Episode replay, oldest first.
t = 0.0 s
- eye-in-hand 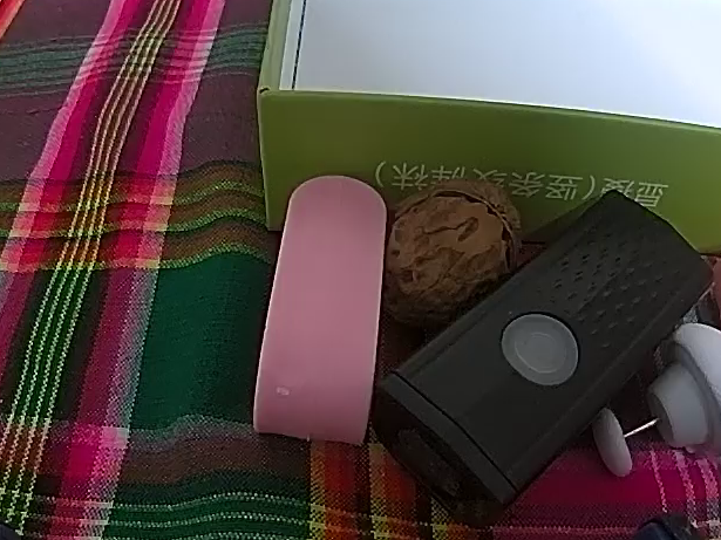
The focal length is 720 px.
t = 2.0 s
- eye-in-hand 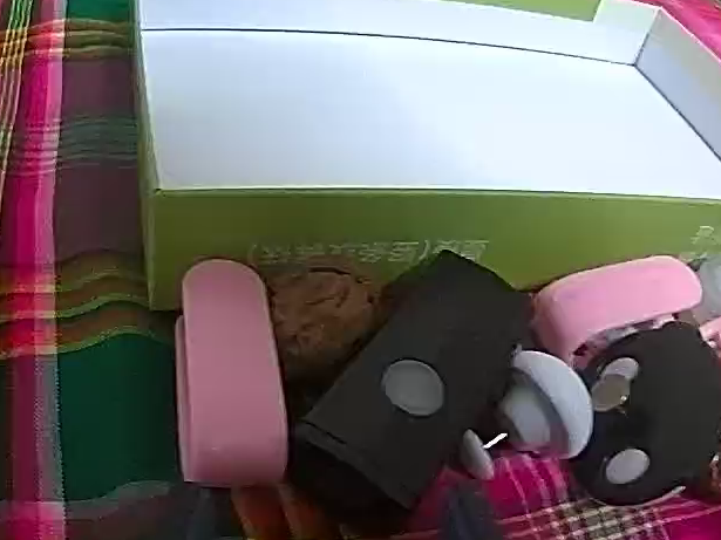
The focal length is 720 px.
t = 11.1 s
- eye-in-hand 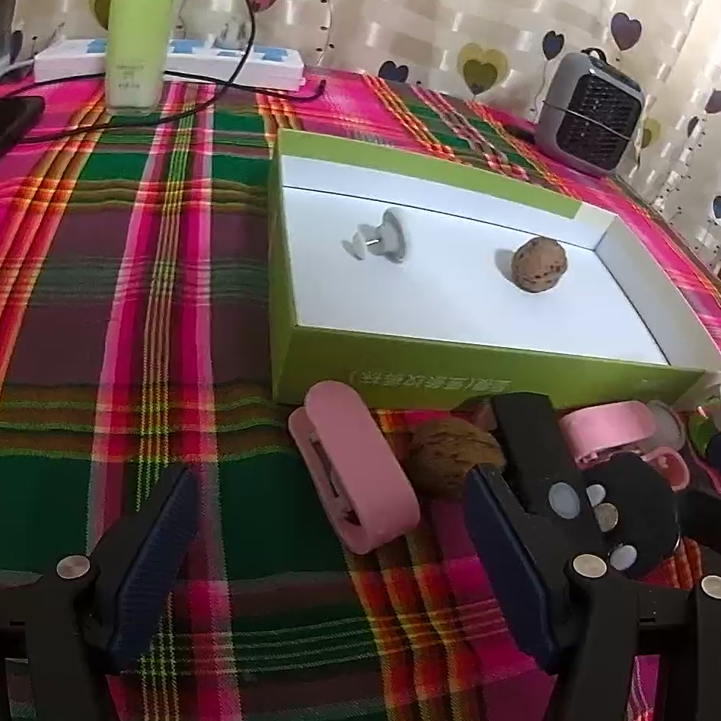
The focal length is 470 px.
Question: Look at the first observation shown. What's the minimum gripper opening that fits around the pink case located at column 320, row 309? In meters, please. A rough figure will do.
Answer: 0.02 meters

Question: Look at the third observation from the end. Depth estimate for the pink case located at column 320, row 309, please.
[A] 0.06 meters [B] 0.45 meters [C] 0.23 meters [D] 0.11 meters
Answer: [D]

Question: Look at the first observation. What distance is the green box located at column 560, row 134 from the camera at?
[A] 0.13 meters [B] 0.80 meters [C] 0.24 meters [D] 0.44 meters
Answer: [A]

